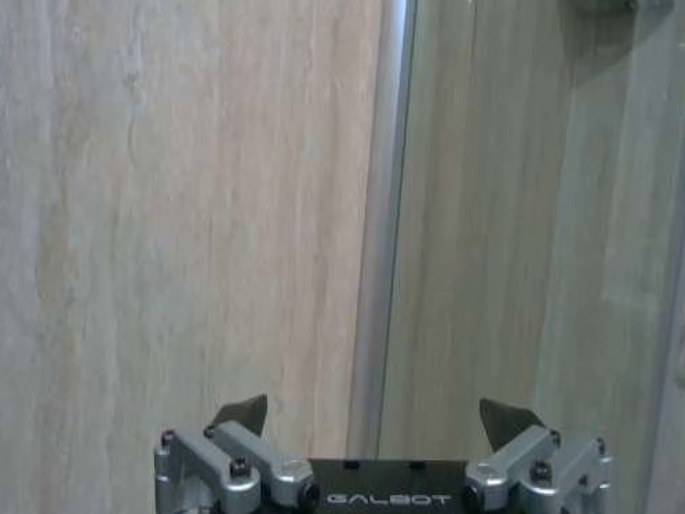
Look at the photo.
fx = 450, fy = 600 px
Operator: Find the depth of the spot at (419, 4).
Robot: approximately 662 millimeters
Operator: What's the z-distance of the spot at (91, 232) from the camera?
Robot: approximately 433 millimeters
Operator: Depth of the spot at (66, 494) from the viewer?
Robot: approximately 447 millimeters
